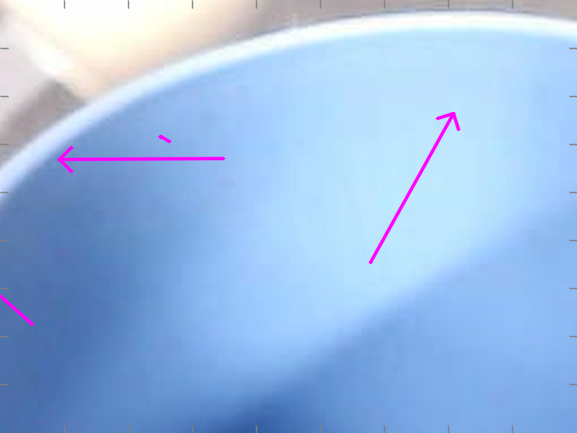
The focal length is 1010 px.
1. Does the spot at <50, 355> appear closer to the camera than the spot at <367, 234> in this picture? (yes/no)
Yes.
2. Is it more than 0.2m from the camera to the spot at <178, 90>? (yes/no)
No.
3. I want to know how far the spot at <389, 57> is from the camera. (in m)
0.111m.
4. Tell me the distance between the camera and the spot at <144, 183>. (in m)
0.107m.
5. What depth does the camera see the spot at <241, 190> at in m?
0.114m.
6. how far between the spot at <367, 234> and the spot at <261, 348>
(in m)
0.019m.
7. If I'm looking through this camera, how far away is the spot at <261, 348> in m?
0.122m.
